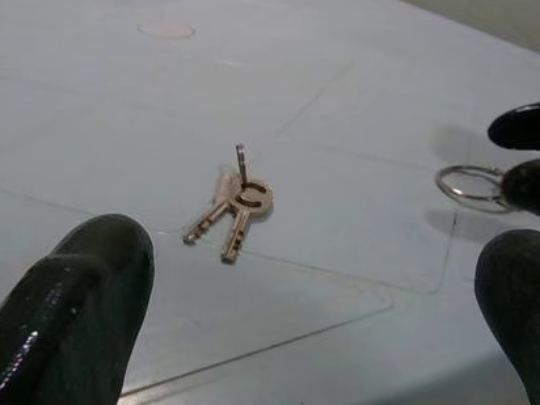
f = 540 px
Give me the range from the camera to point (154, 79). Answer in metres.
0.373
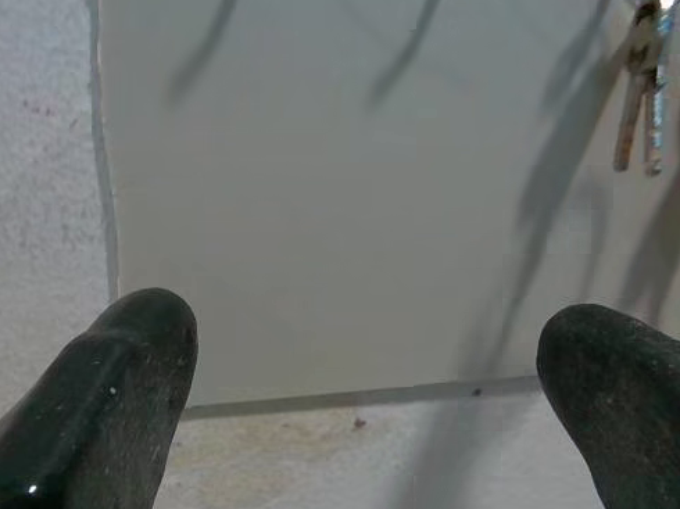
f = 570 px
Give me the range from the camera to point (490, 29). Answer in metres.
0.179
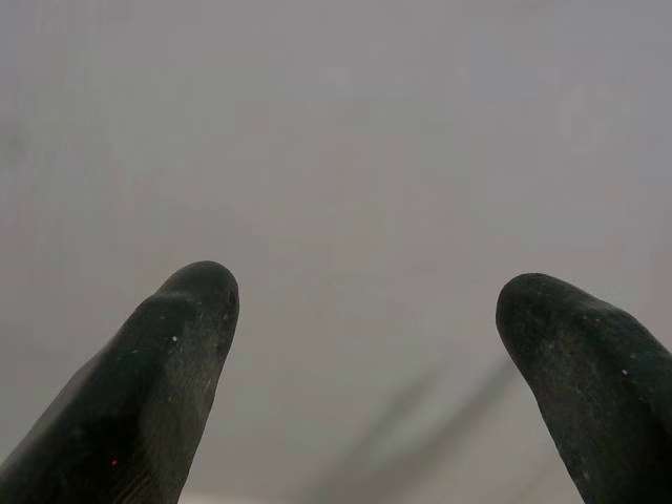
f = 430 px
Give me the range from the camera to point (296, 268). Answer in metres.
0.282
